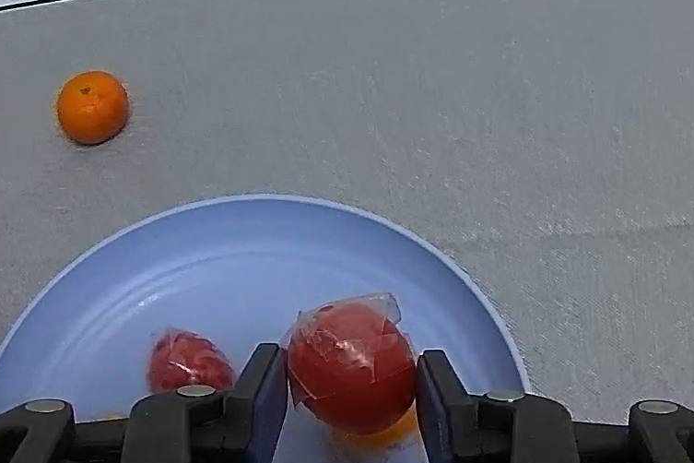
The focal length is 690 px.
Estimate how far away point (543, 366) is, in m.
0.247
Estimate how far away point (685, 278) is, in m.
0.261
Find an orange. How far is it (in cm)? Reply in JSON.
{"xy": [89, 101], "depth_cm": 32.9}
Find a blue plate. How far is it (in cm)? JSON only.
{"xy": [228, 268], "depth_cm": 27.5}
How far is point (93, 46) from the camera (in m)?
0.390
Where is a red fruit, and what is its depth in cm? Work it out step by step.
Pixel: (350, 364)
Opposite edges: (333, 304), (369, 433)
Size in pixels = √((369 - 333)² + (433 - 304)²) = 134 px
Physical size ≈ 2.8 cm
Distance = focal length × physical size / size in pixels = 690 × 2.8 / 134 = 14.4 cm
